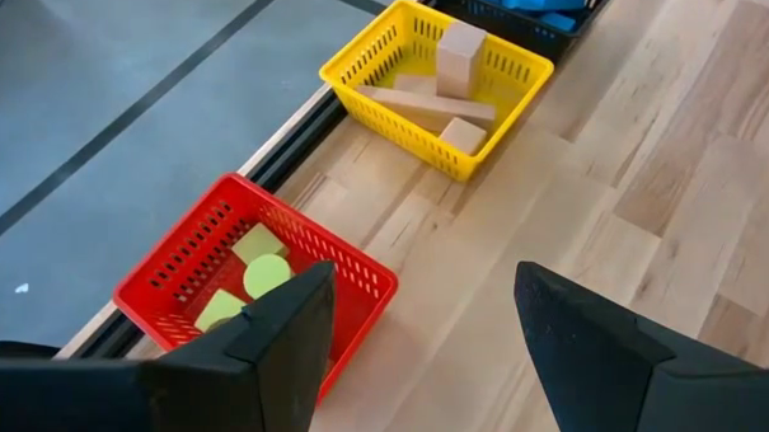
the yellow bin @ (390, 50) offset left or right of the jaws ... 1.6 cm left
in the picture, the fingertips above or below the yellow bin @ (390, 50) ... Below
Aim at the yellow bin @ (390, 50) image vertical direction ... Up
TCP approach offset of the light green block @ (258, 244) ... 18.9 cm
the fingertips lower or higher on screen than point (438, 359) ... Higher
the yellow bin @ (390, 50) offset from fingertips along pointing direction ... 31.2 cm
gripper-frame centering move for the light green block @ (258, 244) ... 11.5 cm left / 7.6 cm down
